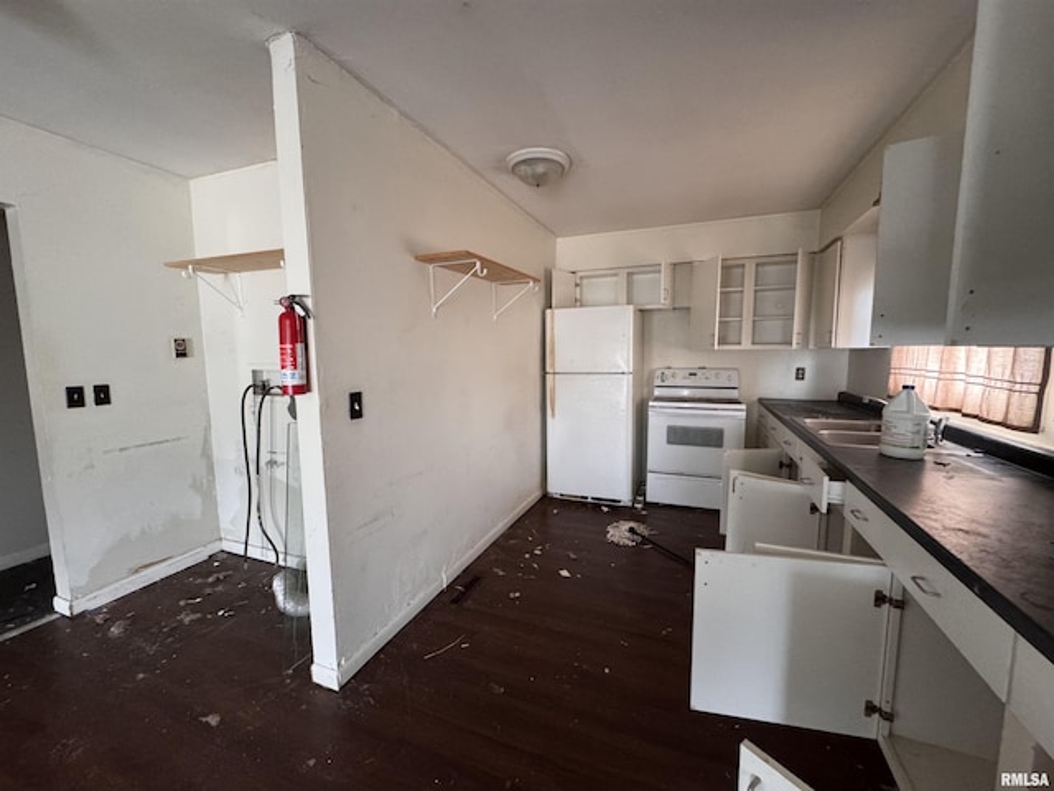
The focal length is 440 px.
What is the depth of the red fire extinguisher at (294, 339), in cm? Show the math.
Edges: (293, 295), (295, 396)
Actual size ≈ 33.6 cm
Size in the image = √((295 - 293)² + (396 - 295)²) = 101 px
Depth = focal length · actual size / size in the image = 440 · 33.6 / 101 = 146.4 cm
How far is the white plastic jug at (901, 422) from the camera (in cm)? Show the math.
Edges: (909, 384), (901, 458)
Actual size ≈ 27.1 cm
Size in the image = √((909 - 901)² + (458 - 384)²) = 74 px
Depth = focal length · actual size / size in the image = 440 · 27.1 / 74 = 161.1 cm
